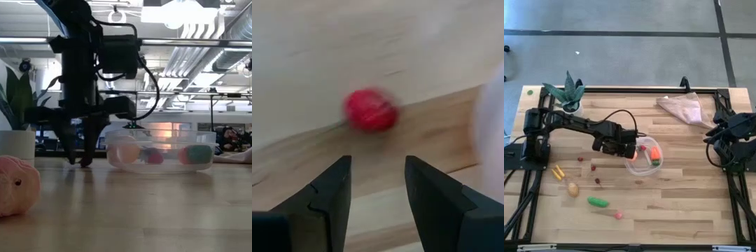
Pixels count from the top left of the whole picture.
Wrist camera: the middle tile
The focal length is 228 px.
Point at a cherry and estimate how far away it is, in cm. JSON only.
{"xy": [372, 111], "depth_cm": 10.0}
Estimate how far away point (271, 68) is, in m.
0.095
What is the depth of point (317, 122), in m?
0.105
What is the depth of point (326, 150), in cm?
11.0
